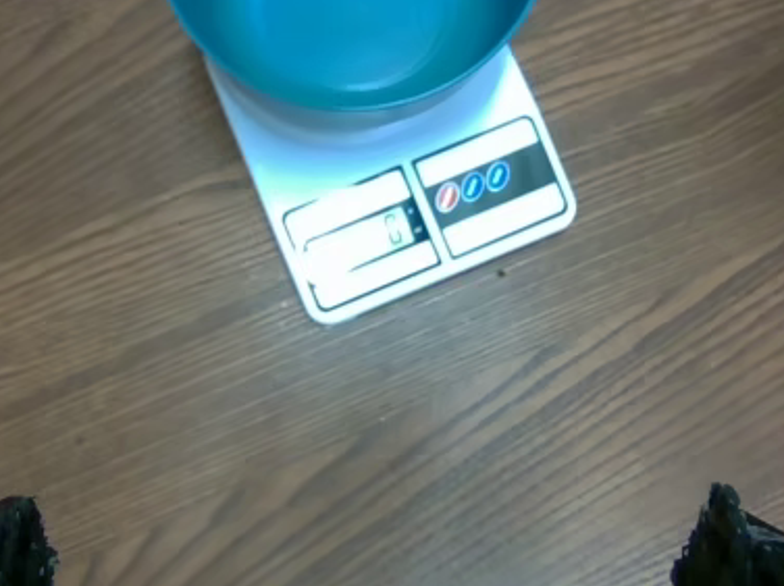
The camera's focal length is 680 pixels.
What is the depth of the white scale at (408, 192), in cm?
35.5
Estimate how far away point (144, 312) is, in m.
0.36
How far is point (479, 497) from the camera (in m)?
0.35
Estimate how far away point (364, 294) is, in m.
0.35
